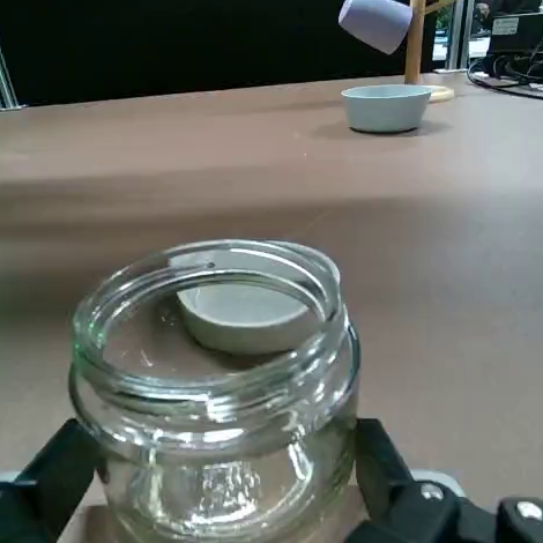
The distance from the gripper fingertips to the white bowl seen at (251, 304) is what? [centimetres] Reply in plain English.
Estimated at 5.5 centimeters.
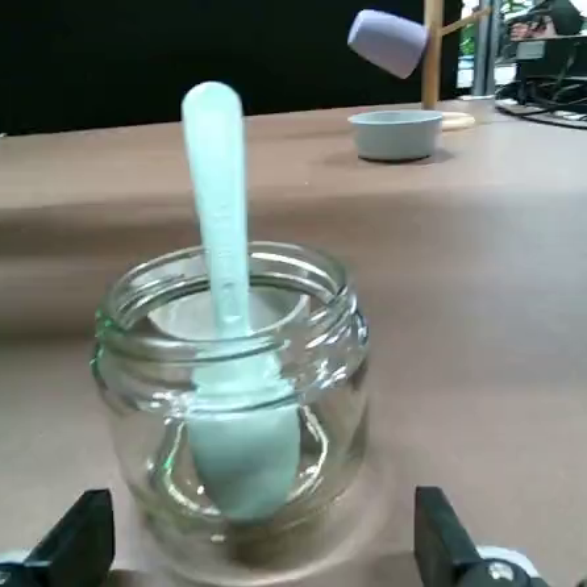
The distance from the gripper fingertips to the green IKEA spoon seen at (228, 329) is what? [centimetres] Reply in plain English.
Estimated at 5.3 centimeters.
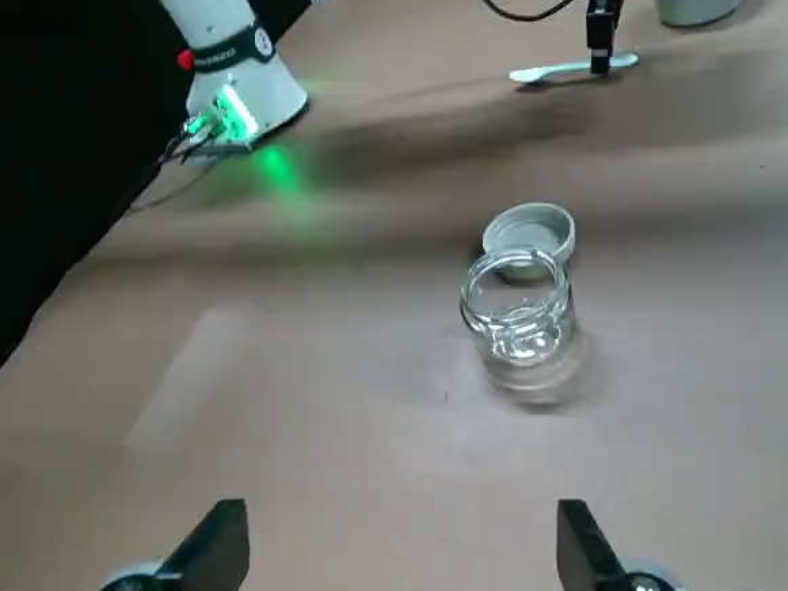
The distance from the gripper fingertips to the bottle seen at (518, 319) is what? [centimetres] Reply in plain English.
Estimated at 25.4 centimeters.
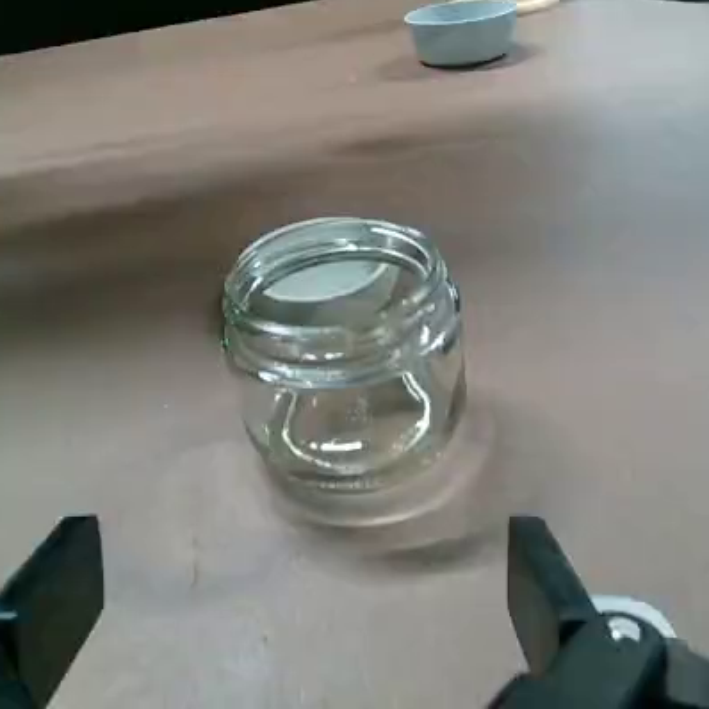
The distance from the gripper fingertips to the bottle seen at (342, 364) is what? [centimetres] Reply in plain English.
Estimated at 8.4 centimeters.
